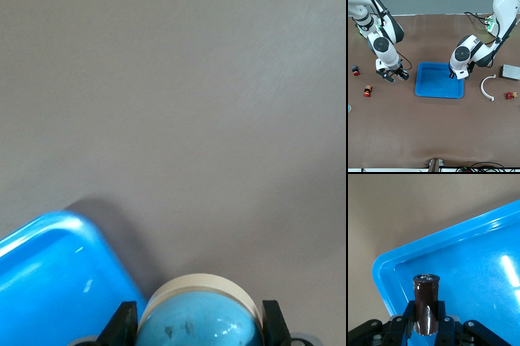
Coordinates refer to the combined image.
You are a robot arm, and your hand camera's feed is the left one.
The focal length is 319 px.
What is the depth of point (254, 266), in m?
0.288
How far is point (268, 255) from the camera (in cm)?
28.6
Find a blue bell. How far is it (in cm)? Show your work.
Position in the image: (197, 336)
Endpoints: (137, 334), (262, 334)
Span in the image = 262 - 137 = 125 px
Physical span ≈ 5.3 cm
Depth = focal length · physical span / span in the image = 319 · 5.3 / 125 = 13.5 cm
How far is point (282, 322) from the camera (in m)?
0.132
